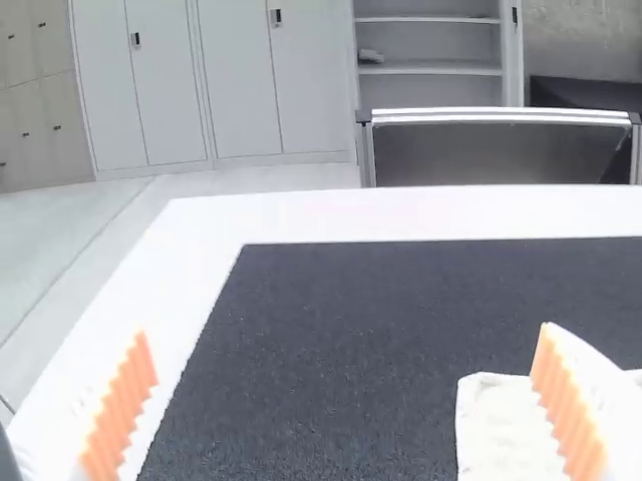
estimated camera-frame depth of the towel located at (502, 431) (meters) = 0.47
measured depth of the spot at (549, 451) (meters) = 0.43
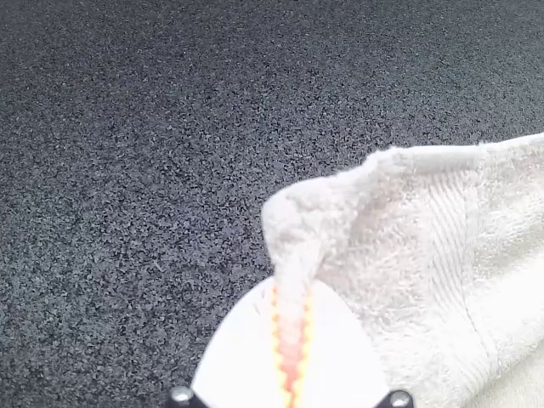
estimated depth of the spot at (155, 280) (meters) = 0.19
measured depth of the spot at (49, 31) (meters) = 0.25
